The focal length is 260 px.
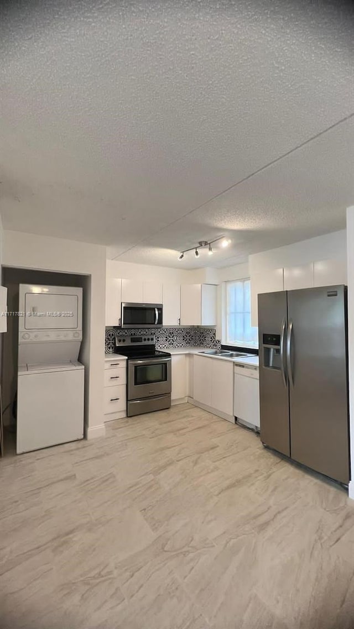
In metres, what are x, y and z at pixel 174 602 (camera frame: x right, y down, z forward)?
(-0.01, 1.44, 1.28)

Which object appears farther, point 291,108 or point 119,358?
point 119,358

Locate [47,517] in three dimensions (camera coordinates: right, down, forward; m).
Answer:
(-0.92, 1.45, 1.82)

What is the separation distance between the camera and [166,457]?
257 centimetres

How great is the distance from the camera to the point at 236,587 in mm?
1347

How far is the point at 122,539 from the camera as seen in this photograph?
64.7 inches

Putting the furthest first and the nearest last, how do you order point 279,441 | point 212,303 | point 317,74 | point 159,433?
point 212,303 > point 159,433 > point 279,441 > point 317,74

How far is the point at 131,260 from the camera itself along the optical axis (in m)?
3.93

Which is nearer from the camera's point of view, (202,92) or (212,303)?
(202,92)

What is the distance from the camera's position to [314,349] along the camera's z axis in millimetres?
2314

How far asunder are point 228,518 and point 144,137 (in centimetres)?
245

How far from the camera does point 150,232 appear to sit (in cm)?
266

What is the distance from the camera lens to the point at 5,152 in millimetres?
1379

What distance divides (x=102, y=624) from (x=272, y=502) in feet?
4.39

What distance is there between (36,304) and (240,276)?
294cm

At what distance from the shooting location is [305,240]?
2924 mm

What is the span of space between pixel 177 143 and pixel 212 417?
336 centimetres

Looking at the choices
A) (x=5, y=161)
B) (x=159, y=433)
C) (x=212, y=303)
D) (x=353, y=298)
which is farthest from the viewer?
(x=212, y=303)

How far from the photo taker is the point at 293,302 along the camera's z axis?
2.48 meters

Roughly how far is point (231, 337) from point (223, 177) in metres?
3.18

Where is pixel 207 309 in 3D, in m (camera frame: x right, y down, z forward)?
(0.53, -0.09, 4.45)

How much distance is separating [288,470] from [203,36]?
297 centimetres

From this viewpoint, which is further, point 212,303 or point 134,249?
point 212,303
